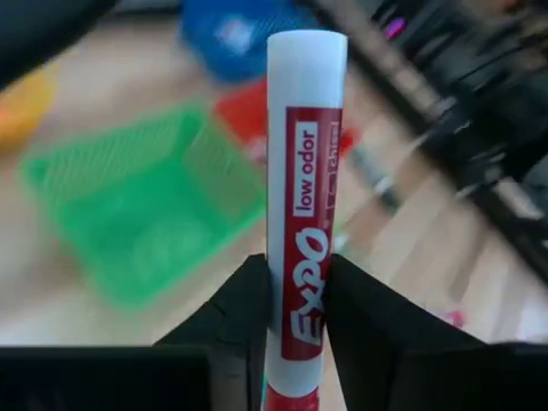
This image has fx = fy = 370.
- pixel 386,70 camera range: 669 millimetres
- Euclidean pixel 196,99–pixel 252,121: 67 millimetres
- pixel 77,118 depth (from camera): 317 millimetres
